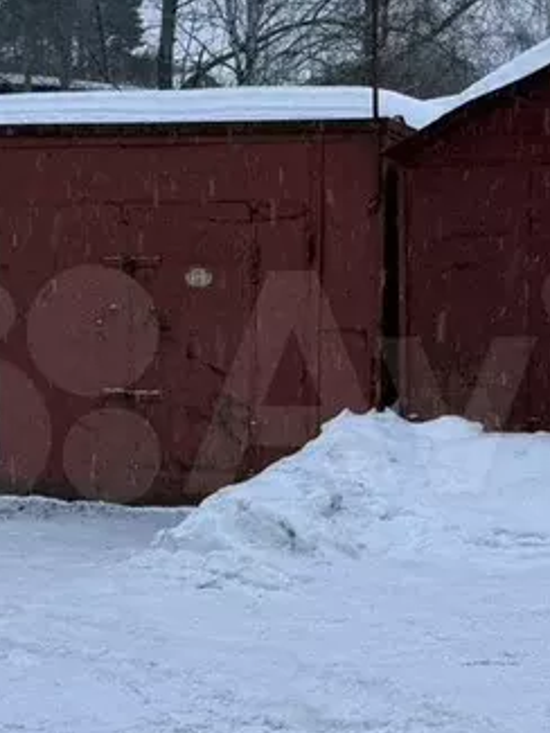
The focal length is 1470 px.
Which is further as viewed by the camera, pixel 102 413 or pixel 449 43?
pixel 449 43

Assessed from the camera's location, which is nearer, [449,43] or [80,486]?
[80,486]

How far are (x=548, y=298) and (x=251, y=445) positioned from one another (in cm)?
237

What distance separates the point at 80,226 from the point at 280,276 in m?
1.57

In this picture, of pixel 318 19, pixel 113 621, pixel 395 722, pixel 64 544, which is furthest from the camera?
pixel 318 19

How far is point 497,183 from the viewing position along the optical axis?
9.65 m

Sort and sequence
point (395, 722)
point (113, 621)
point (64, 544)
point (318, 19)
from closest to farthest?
point (395, 722)
point (113, 621)
point (64, 544)
point (318, 19)

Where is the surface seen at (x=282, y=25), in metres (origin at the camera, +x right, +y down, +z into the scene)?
(0.16, -6.32, 27.56)

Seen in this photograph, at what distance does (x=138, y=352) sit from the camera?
1071 cm

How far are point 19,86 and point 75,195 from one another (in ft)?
65.0

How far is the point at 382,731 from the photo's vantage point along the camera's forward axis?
5.02 m

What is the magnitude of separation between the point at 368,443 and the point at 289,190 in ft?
7.22

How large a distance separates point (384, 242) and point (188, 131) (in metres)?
1.63

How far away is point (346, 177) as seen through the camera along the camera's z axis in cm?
1016

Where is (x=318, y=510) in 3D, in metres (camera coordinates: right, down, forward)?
(0.24, 0.79, 8.05)

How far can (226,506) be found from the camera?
8218mm

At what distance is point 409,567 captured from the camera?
7.44 metres

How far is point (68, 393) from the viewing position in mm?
10910

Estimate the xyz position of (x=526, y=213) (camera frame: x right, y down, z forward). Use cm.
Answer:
(164, -100, 954)

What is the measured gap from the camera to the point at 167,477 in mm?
10677

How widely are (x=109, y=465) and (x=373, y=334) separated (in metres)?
2.21

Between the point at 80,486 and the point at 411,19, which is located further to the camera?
the point at 411,19

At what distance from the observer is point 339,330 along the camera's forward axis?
10.2 metres
